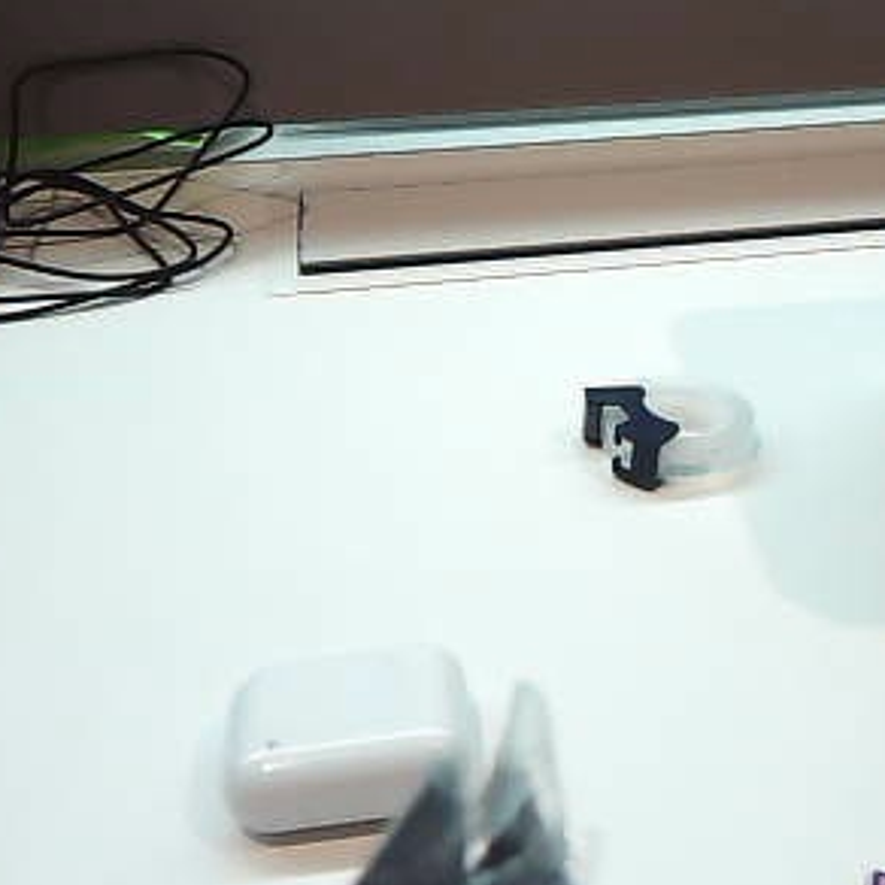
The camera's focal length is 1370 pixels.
The width of the small white case @ (343, 734) is 4 cm.
End to end, the small white case @ (343, 734) spans about 6 cm.
The camera sees the small white case @ (343, 734) at a depth of 30 cm.
